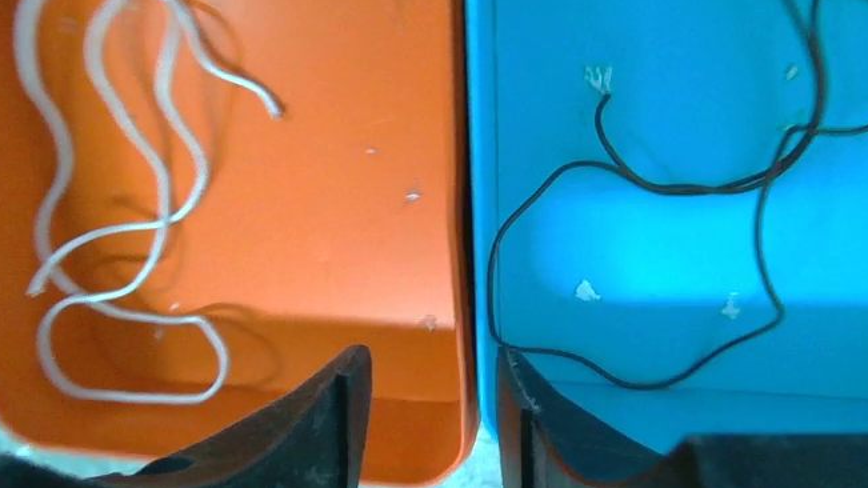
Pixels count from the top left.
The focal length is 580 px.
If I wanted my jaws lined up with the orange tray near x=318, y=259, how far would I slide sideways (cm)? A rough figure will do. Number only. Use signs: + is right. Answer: -5
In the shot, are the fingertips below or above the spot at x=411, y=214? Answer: below
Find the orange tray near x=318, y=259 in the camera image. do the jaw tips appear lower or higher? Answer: lower
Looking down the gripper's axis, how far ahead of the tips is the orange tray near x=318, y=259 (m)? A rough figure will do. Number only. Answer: 0.07
